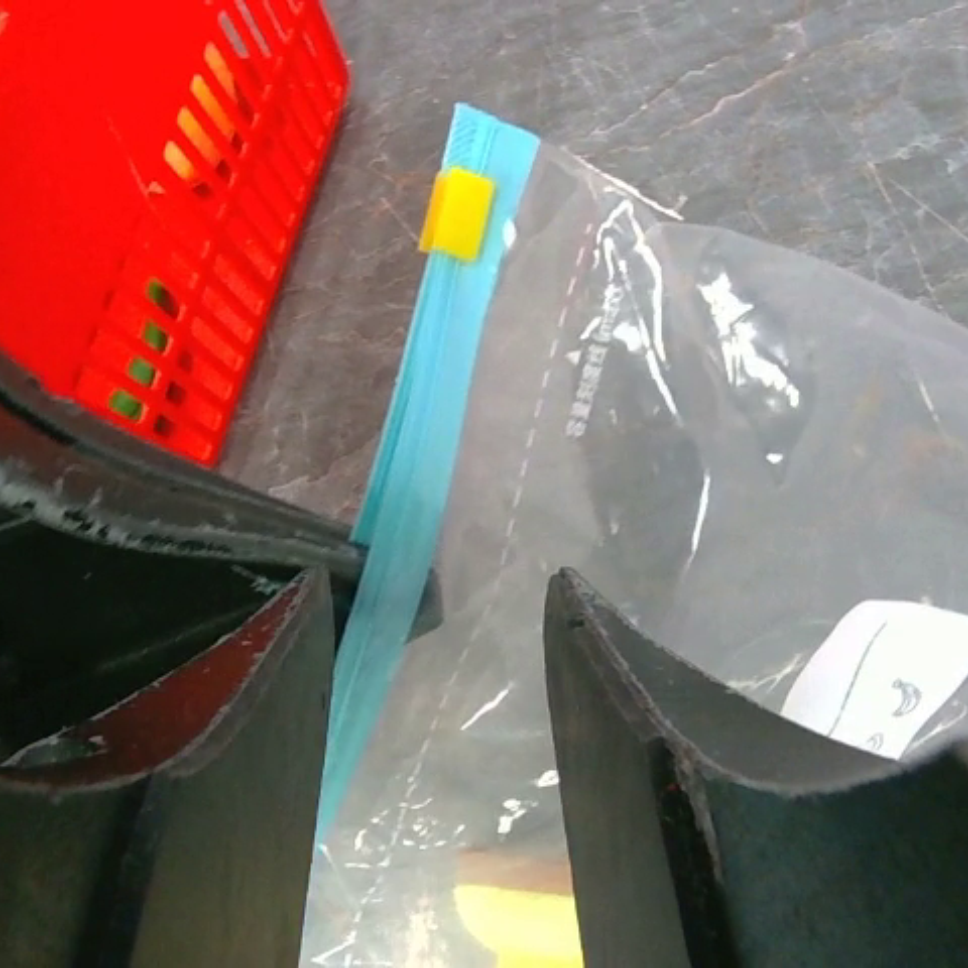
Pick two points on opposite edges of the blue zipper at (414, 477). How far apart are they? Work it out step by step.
Actual span ≈ 1.4 cm
Opposite edges: (374, 468), (448, 486)
Span in pixels = √((448 - 374)² + (486 - 468)²) = 76 px
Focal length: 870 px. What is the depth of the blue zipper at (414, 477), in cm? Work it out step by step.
Distance = focal length × actual span / span in pixels = 870 × 1.4 / 76 = 16.0 cm
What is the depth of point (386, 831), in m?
0.333
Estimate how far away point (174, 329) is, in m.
0.346
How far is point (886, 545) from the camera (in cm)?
30.5
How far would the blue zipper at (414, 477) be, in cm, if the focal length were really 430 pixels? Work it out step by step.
Distance = focal length × actual span / span in pixels = 430 × 1.4 / 76 = 7.9 cm
